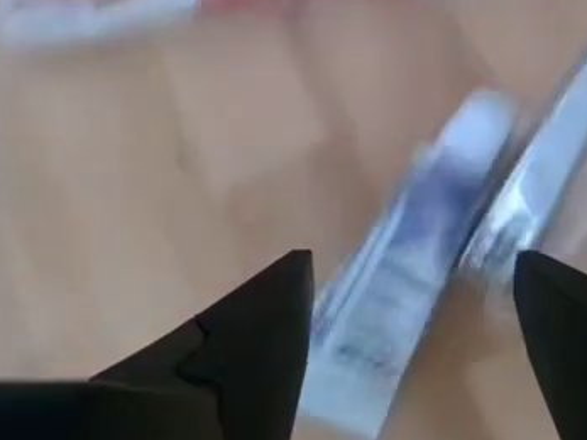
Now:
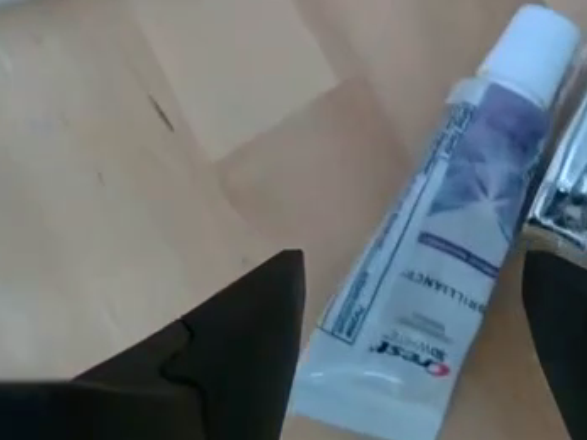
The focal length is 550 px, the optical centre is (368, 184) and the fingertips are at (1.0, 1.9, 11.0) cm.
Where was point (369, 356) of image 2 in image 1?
[334, 356]
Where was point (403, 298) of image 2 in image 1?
[364, 310]
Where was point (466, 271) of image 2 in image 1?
[414, 292]
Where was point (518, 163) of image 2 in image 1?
[460, 212]
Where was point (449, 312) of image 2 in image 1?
[398, 323]
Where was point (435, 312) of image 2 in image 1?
[388, 323]
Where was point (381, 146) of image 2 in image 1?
[354, 192]
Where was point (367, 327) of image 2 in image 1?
[334, 332]
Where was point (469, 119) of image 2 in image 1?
[425, 175]
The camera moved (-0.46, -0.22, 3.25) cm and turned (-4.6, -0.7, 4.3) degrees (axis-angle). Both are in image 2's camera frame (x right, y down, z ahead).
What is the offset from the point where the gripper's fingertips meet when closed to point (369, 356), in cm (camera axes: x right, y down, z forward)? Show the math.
Match in image 1: (334, 356)
Lens distortion: small
Without the rotation = (334, 356) rotated by (4.6, 0.7, -4.3) degrees = (352, 310)
Disparity in y = 310 - 356 = -46 px
Pixels from centre = 310 - 184 = 126 px
Depth = (focal length * move down - pixels from centre * move ahead) / disparity = (550 * (-0.22) - 126 * 3.25) / (-46) = (-121 - 409.5) / (-46) = -530.5 / (-46) = 11.5 cm
Right of the camera = (x - centre x) * depth / focal length = (369 - 368) * 11.5 / 550 = 0.0 cm
Down from the camera = (y - centre y) * depth / focal length = (356 - 184) * 11.5 / 550 = 3.6 cm
From the fingertips = (right, down, depth) - fingertips = (0.0, 3.6, 11.5) - (1.0, 1.9, 11.0) = (-1.0, 1.7, 0.5) cm
Between the fingers? maybe
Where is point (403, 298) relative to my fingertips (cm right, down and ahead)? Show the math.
Match in image 1: (364, 310)
Lens distortion: small
Without the rotation = (364, 310) rotated by (4.6, 0.7, -4.3) degrees = (378, 264)
Disparity in y = 264 - 298 = -34 px
Pixels from centre = 264 - 184 = 80 px
Depth = (focal length * move down - pixels from centre * move ahead) / disparity = (550 * (-0.22) - 80 * 3.25) / (-34) = (-121 - 260) / (-34) = -381 / (-34) = 11.2 cm
Right of the camera = (x - centre x) * depth / focal length = (403 - 368) * 11.2 / 550 = 0.7 cm
Down from the camera = (y - centre y) * depth / focal length = (298 - 184) * 11.2 / 550 = 2.3 cm
From the fingertips = (right, down, depth) - fingertips = (0.7, 2.3, 11.2) - (1.0, 1.9, 11.0) = (-0.3, 0.4, 0.2) cm
Between the fingers? yes
